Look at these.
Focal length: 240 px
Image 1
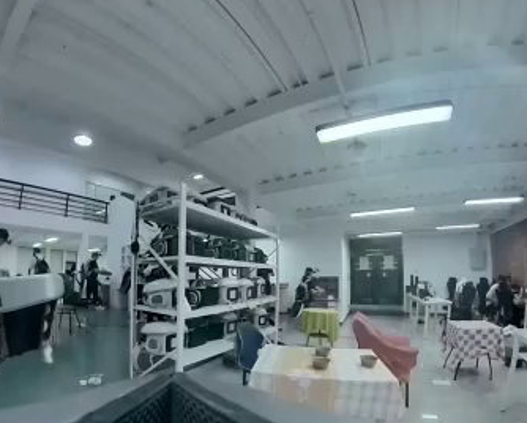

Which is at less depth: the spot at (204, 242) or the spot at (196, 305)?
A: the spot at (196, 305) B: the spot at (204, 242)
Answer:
A
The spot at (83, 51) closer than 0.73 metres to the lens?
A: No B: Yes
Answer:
A
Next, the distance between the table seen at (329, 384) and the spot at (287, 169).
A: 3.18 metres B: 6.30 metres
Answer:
A
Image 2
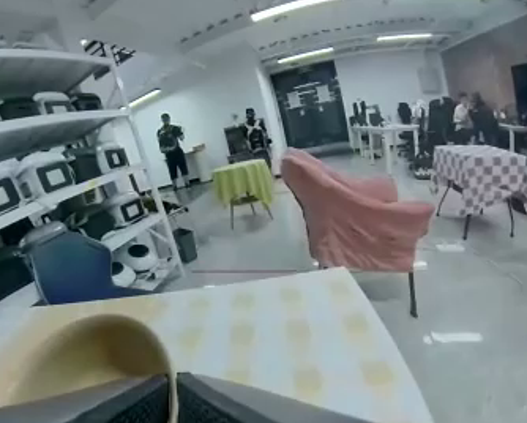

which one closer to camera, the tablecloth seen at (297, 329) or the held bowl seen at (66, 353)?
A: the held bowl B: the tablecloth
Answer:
A
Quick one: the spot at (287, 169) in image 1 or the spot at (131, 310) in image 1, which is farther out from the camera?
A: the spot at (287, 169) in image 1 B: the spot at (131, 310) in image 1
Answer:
A
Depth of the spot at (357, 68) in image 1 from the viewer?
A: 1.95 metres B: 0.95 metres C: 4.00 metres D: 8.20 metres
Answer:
A
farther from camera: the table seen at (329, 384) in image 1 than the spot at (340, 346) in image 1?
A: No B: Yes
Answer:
A
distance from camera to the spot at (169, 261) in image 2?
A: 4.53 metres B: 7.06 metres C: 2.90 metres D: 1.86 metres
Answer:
D
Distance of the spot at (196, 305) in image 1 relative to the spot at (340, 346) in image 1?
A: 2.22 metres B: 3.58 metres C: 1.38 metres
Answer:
B
